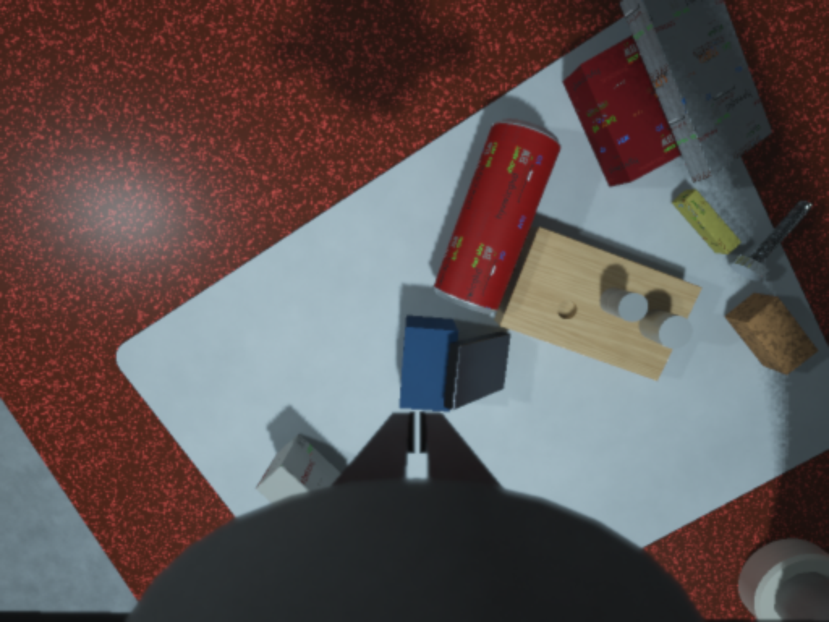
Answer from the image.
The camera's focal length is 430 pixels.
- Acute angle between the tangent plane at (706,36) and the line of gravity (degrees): 63 deg
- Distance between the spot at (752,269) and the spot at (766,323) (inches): 2 inches
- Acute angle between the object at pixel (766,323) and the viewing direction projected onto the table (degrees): 40 deg
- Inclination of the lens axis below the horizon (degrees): 80 deg
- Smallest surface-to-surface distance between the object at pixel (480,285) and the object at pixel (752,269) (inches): 7 inches
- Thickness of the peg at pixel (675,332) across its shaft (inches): 1 inch
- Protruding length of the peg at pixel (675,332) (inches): 1 inch
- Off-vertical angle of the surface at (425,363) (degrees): 90 deg
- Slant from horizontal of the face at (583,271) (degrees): 0 deg
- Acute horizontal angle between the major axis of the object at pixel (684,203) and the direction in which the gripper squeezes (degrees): 45 deg
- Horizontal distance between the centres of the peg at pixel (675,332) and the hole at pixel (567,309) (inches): 3 inches
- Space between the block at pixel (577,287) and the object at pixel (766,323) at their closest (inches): 2 inches
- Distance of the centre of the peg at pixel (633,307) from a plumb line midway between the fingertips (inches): 6 inches
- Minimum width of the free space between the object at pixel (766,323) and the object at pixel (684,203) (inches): 2 inches
